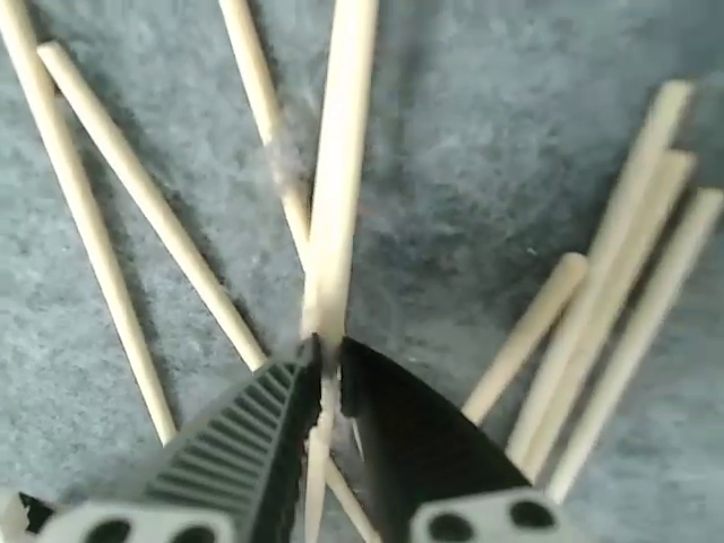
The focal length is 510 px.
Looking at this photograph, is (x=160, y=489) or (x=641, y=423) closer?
(x=160, y=489)

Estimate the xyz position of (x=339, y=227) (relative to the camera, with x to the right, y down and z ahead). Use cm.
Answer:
(-0.5, -1.0, 11.3)

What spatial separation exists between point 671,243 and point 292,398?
0.285 ft

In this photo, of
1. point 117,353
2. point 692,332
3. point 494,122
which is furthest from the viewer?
point 117,353

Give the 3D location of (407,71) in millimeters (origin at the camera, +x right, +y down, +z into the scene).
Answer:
(9, -39, 99)

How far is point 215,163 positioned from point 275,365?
4.7 centimetres

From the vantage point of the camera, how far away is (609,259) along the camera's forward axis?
0.111 metres

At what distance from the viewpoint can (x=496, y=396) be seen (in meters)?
0.140

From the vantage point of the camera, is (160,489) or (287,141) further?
(287,141)

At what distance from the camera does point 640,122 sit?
3.93 inches

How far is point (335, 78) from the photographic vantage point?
9.8cm

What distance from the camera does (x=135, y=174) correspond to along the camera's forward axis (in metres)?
0.115

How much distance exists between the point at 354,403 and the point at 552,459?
78 millimetres

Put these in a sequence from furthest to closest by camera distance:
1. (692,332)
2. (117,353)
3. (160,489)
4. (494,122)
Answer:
(117,353) > (692,332) > (494,122) > (160,489)

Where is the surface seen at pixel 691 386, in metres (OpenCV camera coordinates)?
(0.087, 0.030, 0.135)

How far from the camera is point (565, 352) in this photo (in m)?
0.126

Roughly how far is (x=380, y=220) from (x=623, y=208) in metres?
0.051

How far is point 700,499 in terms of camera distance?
0.527 feet

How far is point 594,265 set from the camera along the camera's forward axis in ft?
0.370

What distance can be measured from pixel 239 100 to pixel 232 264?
4.2cm

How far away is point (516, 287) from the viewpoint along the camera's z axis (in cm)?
12.4

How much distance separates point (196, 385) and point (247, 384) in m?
0.058

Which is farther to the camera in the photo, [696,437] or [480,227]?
[696,437]
